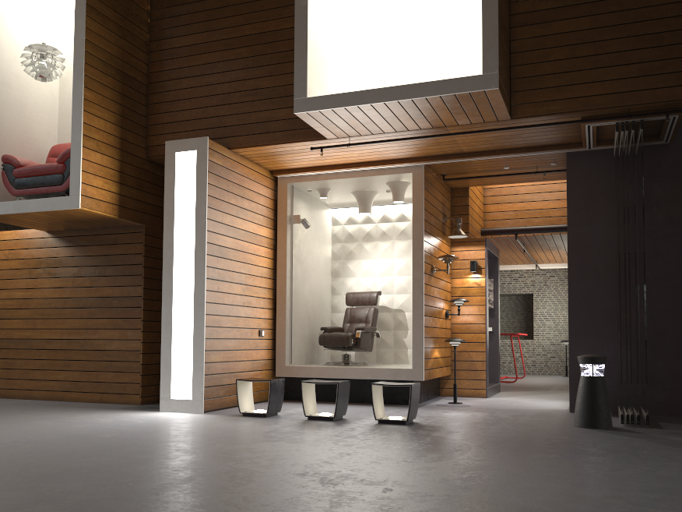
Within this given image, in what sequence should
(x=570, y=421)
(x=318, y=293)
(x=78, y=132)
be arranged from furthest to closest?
1. (x=318, y=293)
2. (x=78, y=132)
3. (x=570, y=421)

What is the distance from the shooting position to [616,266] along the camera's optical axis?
750cm

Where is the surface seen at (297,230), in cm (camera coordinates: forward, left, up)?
(960, 61, 35)

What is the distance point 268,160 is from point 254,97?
87 centimetres

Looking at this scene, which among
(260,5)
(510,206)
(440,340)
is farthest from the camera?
(510,206)

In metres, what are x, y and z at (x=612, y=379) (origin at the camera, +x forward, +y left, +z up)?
(7.81, -3.08, -1.41)

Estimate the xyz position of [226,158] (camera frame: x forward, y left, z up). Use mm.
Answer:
(8203, 1347, 1144)

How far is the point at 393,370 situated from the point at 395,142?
278 centimetres

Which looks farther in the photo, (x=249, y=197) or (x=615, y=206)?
(x=249, y=197)

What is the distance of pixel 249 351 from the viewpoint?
851 cm

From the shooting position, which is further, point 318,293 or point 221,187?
point 318,293

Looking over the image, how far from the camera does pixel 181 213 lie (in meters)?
7.83

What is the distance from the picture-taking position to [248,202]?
8.67 meters

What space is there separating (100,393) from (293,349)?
8.36 feet

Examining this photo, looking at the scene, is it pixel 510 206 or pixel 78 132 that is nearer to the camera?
pixel 78 132

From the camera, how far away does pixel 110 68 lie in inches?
320

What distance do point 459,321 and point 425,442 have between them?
4.75m

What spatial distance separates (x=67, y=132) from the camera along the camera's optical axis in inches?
362

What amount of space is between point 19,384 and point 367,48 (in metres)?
6.25

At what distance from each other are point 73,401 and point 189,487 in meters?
5.63

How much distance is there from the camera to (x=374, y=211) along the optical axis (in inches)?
420

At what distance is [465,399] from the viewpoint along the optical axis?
377 inches

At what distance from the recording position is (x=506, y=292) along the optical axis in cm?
1757
